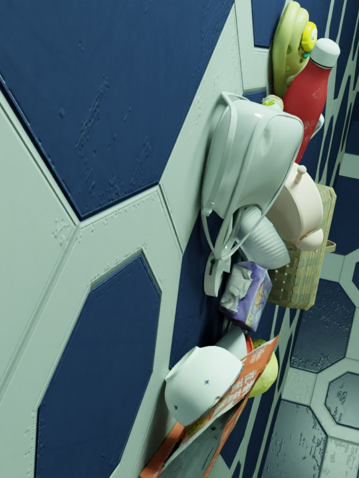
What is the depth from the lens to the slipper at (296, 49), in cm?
105.2
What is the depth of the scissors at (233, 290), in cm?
108.7
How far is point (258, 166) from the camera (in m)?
0.780
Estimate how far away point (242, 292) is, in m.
0.991
